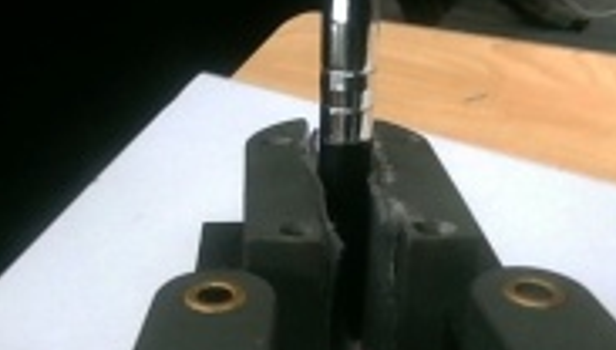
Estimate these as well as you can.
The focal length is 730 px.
> Could you estimate how far the surface at (159,58) is from the camera? Give it in millimetres.
1126 millimetres.
> What's the camera's distance to the surface at (573,166)? Give it in millimetres.
395 millimetres.
> Tell me the distance from the viewpoint to the surface at (388,334). Give it in millimetres.
85 millimetres.
> From the camera, how far is the surface at (89,348)? Give it in millimetres.
427 millimetres.
> Give me the range from the camera to the surface at (200,341). Give it in millimetres.
68 millimetres.
> How far from the surface at (200,341) is the surface at (180,25)? Give it in millimetres.
1128 millimetres.
